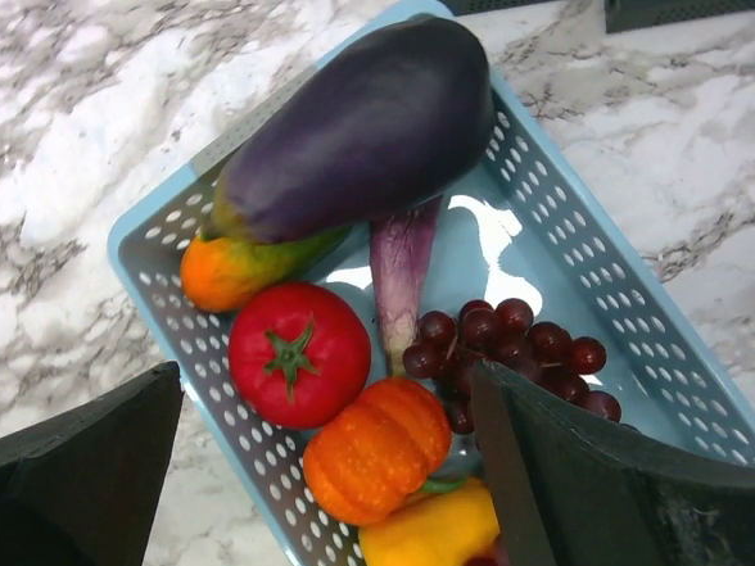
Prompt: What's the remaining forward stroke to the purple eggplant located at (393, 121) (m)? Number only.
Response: 0.106

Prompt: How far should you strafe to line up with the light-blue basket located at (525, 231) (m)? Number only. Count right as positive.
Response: 0.113

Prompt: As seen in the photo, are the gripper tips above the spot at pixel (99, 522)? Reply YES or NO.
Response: YES

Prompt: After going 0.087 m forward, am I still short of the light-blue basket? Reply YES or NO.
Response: YES

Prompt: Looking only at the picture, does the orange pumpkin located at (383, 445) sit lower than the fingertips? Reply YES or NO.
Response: YES

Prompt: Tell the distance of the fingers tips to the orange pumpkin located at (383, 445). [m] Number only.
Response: 0.101

